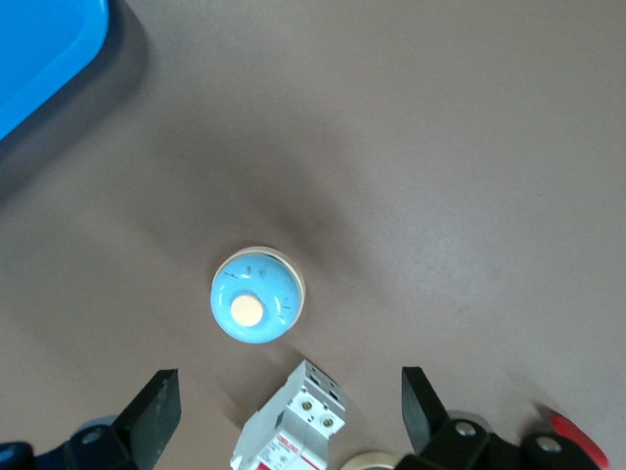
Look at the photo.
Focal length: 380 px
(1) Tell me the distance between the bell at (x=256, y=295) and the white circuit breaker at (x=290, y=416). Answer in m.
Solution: 0.078
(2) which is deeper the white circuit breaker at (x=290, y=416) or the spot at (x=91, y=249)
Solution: spot at (x=91, y=249)
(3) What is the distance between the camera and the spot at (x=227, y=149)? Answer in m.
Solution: 0.257
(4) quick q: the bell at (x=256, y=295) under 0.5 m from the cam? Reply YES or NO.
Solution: YES.
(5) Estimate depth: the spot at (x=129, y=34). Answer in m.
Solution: 0.249
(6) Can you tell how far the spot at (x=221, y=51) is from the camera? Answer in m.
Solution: 0.248
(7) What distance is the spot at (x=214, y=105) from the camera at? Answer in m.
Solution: 0.253
